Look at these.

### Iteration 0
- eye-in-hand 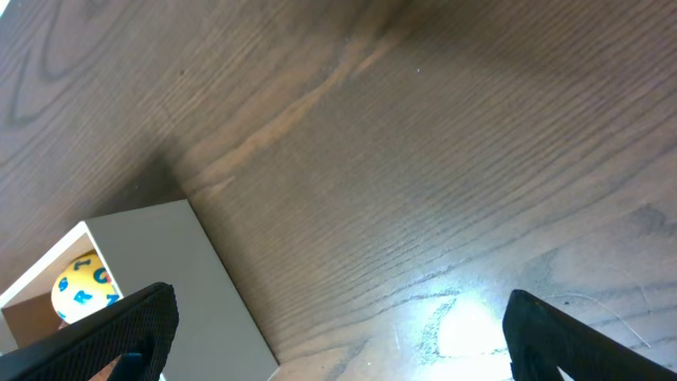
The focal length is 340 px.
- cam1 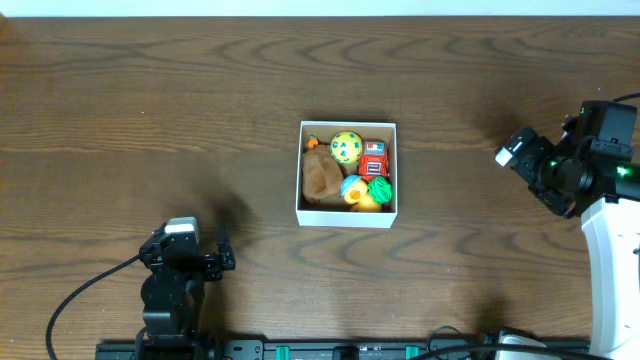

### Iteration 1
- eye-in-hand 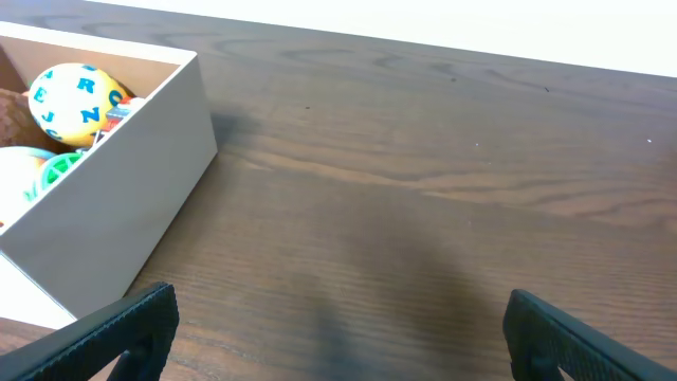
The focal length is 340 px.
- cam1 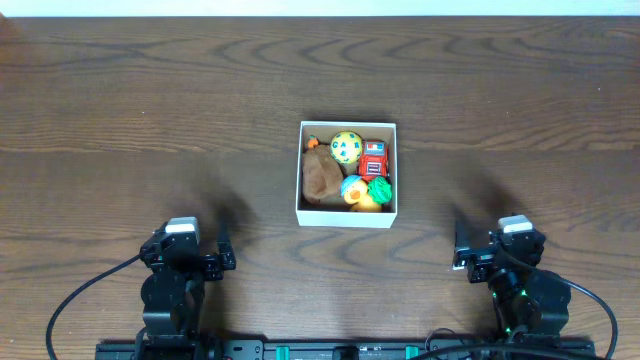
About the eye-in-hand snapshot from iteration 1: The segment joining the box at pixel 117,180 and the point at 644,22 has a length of 27.5 inches.
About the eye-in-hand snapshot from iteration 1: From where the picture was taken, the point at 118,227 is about 8.4 inches away.
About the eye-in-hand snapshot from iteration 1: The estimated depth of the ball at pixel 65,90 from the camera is 9.9 inches.
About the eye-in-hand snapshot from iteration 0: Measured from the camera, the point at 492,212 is 9.5 inches away.
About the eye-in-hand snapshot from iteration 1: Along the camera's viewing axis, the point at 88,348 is 2.6 inches out.
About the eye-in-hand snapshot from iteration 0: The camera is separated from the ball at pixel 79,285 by 11.3 inches.
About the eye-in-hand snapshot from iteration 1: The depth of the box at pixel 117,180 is 8.0 inches.
